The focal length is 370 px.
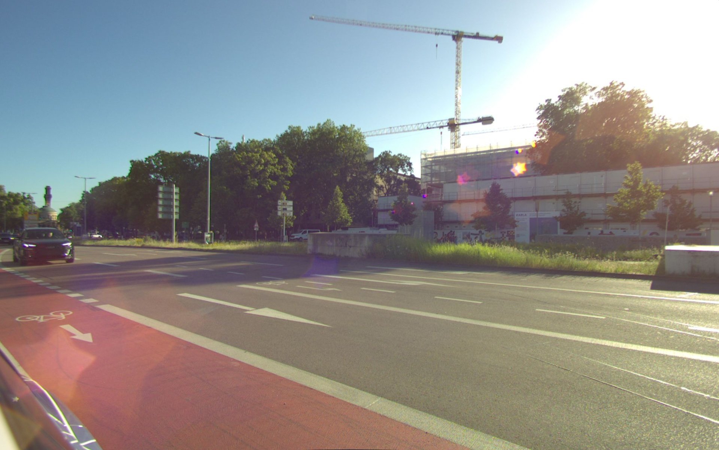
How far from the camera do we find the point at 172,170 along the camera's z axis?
7477 cm

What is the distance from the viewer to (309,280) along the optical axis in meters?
10.8

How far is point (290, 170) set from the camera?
217 feet

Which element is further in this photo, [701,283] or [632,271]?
[632,271]

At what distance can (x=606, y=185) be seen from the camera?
137 feet

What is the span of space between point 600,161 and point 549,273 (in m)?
45.4

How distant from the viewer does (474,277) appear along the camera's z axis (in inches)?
423

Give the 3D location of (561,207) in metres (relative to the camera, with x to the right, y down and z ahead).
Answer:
(24.87, -1.82, 44.64)

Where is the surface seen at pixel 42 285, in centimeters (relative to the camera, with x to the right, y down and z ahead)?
(-888, 170, 1066)

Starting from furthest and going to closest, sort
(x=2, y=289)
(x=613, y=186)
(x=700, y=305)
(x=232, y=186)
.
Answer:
(x=232, y=186) → (x=613, y=186) → (x=2, y=289) → (x=700, y=305)

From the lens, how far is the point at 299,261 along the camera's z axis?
1725cm

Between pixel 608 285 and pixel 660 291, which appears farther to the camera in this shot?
pixel 608 285

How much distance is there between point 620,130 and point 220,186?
2361 inches

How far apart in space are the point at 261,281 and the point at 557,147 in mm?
54320

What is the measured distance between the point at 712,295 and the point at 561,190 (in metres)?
40.4

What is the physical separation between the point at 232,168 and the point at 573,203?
2014 inches

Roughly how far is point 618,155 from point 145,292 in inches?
2444

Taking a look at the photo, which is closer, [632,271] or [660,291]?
[660,291]

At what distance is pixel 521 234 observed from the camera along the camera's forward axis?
4577 centimetres

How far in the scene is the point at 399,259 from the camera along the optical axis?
1531 centimetres

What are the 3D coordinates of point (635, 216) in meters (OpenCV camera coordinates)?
(17.92, -0.46, 23.78)

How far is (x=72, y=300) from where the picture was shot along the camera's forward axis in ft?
27.1

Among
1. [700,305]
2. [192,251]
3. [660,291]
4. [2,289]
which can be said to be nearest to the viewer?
[700,305]
